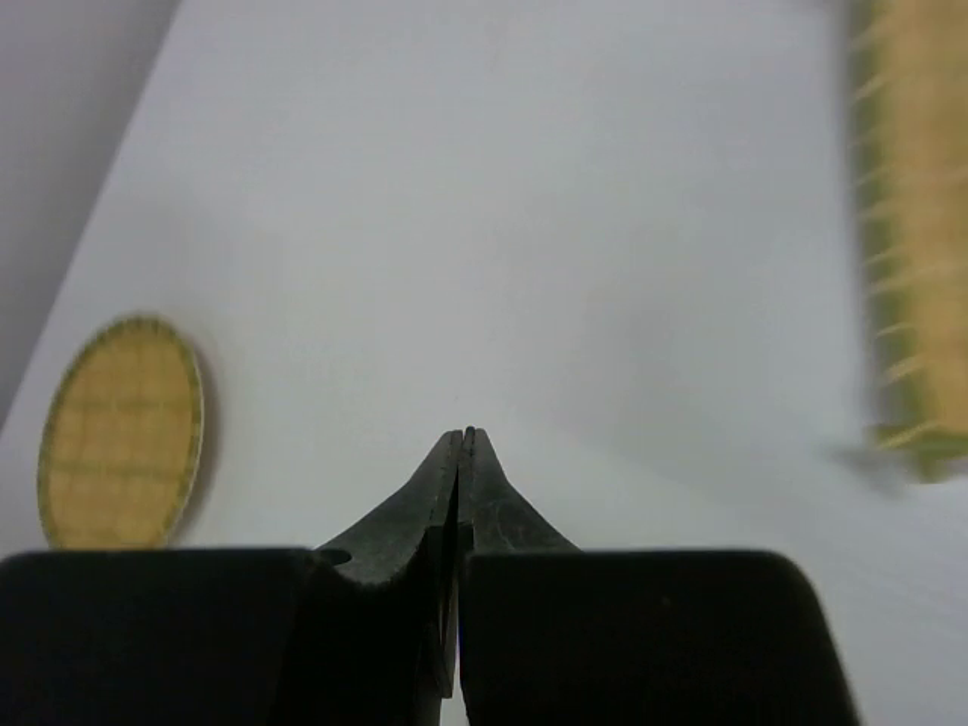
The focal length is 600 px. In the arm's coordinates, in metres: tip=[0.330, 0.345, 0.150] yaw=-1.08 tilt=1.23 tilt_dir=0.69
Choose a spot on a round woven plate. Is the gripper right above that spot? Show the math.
Round woven plate: pixel (123, 431)
Where the gripper would land: (613, 486)
Gap right in the picture ≈ -0.333 m
Gap up in the picture ≈ 0.054 m
Picture right, in the arm's axes = (cos(yaw), sin(yaw)) = (cos(-1.08), sin(-1.08)) = (0.471, -0.882)
Picture up, in the arm's axes = (-sin(yaw), cos(yaw)) = (0.882, 0.471)
Move = gap right · picture right + gap up · picture up = -0.333 · (0.471, -0.882) + 0.054 · (0.882, 0.471) = (-0.109, 0.319) m
Target = tip + move = (0.330, 0.345) + (-0.109, 0.319) = (0.221, 0.664) m
Distance to move = √((-0.109)² + 0.319²) = 0.337 m
Lined up (within 0.02 m)? 0.337 ≥ 0.02, so no
